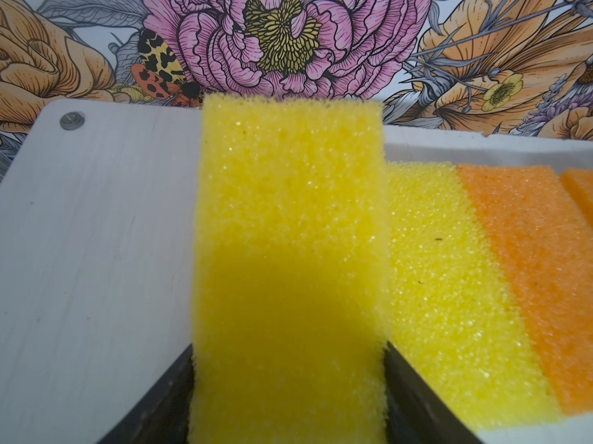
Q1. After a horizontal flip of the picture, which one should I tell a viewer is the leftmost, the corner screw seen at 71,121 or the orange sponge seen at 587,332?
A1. the orange sponge

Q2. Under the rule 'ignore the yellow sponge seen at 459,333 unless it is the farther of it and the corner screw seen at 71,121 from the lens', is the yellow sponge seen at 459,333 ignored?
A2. yes

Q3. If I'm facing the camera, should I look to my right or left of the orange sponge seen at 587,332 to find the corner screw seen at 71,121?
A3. right

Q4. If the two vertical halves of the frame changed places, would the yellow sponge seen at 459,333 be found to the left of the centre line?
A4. yes

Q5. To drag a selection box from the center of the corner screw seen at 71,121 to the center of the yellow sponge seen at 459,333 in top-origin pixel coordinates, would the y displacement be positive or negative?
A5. positive

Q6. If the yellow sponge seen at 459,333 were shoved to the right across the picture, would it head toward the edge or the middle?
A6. the edge

